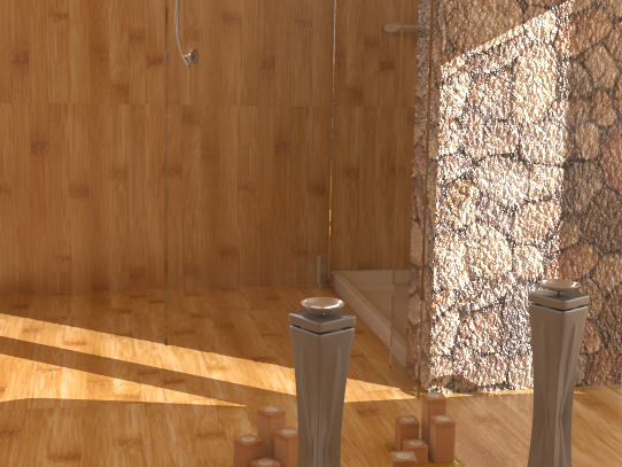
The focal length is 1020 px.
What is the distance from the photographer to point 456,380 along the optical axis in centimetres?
258

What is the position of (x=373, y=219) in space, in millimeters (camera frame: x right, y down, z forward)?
(232, -52, 3771)

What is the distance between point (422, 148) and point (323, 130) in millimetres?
1147

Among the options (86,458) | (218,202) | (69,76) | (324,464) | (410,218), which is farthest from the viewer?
(69,76)

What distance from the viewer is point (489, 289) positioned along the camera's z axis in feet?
8.38

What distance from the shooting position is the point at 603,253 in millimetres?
2600

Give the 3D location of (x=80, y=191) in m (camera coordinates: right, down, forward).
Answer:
(-0.80, -0.15, 3.54)

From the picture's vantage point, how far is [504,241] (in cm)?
254

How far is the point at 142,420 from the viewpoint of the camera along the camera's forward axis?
2407mm

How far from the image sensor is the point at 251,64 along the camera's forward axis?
123 inches

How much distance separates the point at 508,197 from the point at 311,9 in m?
1.23

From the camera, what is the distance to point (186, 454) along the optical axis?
2.21 meters

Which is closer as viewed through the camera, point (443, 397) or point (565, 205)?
point (443, 397)

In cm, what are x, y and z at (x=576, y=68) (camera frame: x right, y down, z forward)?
(66, -41, 249)

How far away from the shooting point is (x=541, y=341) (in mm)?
1762

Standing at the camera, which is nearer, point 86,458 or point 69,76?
point 86,458

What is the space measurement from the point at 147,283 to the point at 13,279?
1.50ft

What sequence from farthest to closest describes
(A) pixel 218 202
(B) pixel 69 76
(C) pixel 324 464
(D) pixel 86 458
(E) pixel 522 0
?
(B) pixel 69 76, (A) pixel 218 202, (E) pixel 522 0, (D) pixel 86 458, (C) pixel 324 464

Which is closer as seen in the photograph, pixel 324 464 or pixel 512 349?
pixel 324 464

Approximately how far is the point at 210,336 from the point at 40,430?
821 millimetres

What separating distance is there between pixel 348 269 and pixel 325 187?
1.11 ft

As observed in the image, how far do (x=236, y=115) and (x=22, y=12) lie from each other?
34.9 inches

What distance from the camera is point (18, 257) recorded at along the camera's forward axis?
3.55 metres
